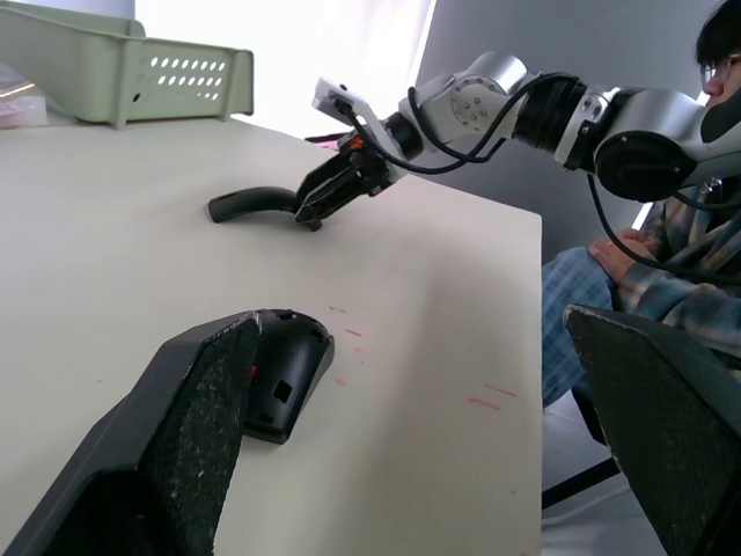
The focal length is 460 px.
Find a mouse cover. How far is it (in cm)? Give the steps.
Location: (251, 204)
Edge pixels: (207, 209), (295, 196)
Size in pixels = √((295 − 207)² + (209 − 196)²) = 89 px
Physical size ≈ 8.3 cm
Depth = focal length × physical size / size in pixels = 460 × 8.3 / 89 = 42.9 cm
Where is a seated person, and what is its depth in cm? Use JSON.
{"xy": [662, 294], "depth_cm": 81.5}
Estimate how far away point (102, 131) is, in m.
0.556
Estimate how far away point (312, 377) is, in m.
0.243
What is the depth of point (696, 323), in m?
0.763
